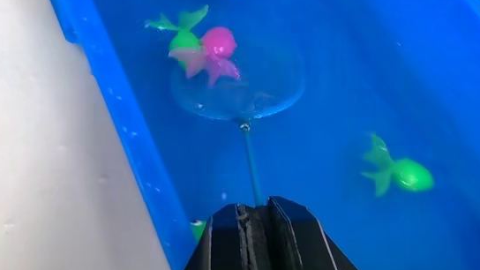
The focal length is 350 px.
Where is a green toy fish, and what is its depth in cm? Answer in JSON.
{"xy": [408, 174], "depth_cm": 17.8}
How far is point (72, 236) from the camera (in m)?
0.16
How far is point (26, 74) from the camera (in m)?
0.19
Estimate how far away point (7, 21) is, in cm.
19.7
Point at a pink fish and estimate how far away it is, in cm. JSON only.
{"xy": [212, 56], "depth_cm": 16.8}
